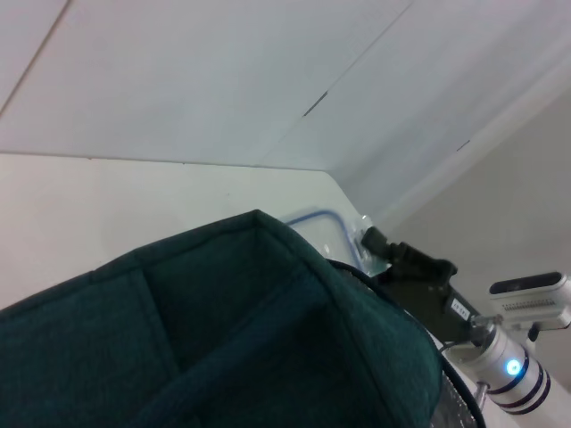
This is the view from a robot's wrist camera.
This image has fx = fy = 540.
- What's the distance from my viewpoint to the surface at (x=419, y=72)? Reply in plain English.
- It's 78.0 centimeters away.
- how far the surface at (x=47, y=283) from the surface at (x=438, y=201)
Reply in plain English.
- About 130.6 centimeters.
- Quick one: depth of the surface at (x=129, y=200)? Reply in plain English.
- Looks like 53.2 centimeters.
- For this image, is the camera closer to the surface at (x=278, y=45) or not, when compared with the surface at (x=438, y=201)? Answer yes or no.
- Yes.
